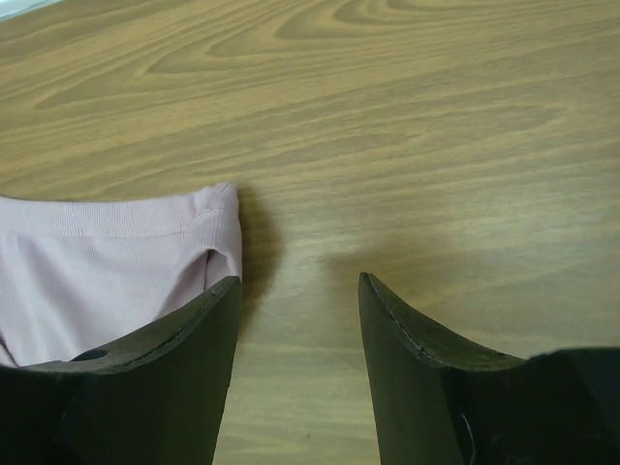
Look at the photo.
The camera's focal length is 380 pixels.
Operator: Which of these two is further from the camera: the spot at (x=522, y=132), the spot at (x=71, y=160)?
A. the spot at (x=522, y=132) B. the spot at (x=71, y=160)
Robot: B.
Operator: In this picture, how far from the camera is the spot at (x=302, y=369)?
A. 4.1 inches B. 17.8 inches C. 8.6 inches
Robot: C.
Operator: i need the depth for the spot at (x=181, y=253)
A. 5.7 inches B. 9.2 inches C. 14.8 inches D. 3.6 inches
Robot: B.
